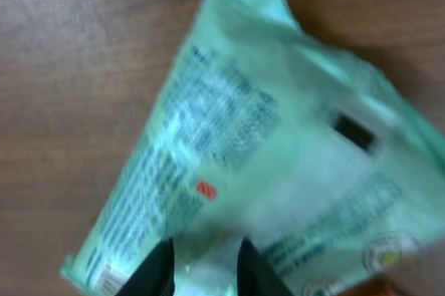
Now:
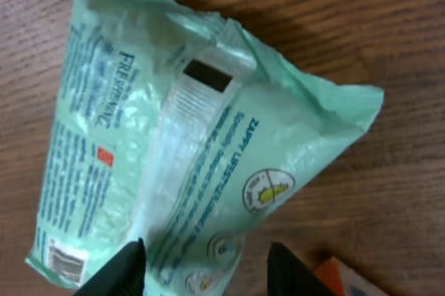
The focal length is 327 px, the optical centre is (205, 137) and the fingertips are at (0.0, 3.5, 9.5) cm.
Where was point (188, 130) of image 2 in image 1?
[323, 186]
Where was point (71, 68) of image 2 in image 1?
[187, 96]
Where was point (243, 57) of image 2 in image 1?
[385, 112]
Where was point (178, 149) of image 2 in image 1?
[304, 200]
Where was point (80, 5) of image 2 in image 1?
[213, 28]
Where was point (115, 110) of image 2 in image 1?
[237, 152]
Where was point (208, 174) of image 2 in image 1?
[330, 227]
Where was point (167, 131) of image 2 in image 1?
[295, 183]
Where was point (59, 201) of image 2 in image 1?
[130, 228]
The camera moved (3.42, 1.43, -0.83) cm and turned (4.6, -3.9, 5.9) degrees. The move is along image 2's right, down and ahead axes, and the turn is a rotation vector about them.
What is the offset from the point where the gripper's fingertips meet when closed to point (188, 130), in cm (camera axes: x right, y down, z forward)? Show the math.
Match in image 1: (323, 186)
Lens distortion: small
Corrected for the turn = (323, 186) rotated by (-4.6, 3.9, -5.9) degrees = (357, 201)
Parallax in x = 357 - 188 = 169 px
Pixels from centre = 357 - 205 = 152 px
Depth = (focal length * move right - pixels from centre * move ahead) / parallax = (327 * 3.42 - 152 * (-0.83)) / 169 = (1118.34 - (-126.16)) / 169 = 1244.5 / 169 = 7.4 cm
Right of the camera = (x - centre x) * depth / focal length = (188 - 205) * 7.4 / 327 = -0.4 cm
Down from the camera = (y - centre y) * depth / focal length = (130 - 137) * 7.4 / 327 = -0.2 cm
From the fingertips = (right, down, depth) - fingertips = (-0.4, -0.2, 7.4) - (0.0, 3.5, 9.5) = (-0.4, -3.7, -2.1) cm
If I closed now, would that point be between the fingertips? no
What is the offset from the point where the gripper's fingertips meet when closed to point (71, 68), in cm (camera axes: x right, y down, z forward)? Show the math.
Match in image 1: (187, 96)
Lens distortion: small
Corrected for the turn = (187, 96) rotated by (-4.6, 3.9, -5.9) degrees = (207, 123)
Parallax in x = 207 - 71 = 136 px
Pixels from centre = 207 - 205 = 2 px
Depth = (focal length * move right - pixels from centre * move ahead) / parallax = (327 * 3.42 - 2 * (-0.83)) / 136 = (1118.34 - (-1.66)) / 136 = 1120 / 136 = 8.2 cm
Right of the camera = (x - centre x) * depth / focal length = (71 - 205) * 8.2 / 327 = -3.4 cm
Down from the camera = (y - centre y) * depth / focal length = (68 - 137) * 8.2 / 327 = -1.7 cm
From the fingertips = (right, down, depth) - fingertips = (-3.4, -1.7, 8.2) - (0.0, 3.5, 9.5) = (-3.4, -5.2, -1.3) cm
If I closed now, would that point be between the fingertips? no
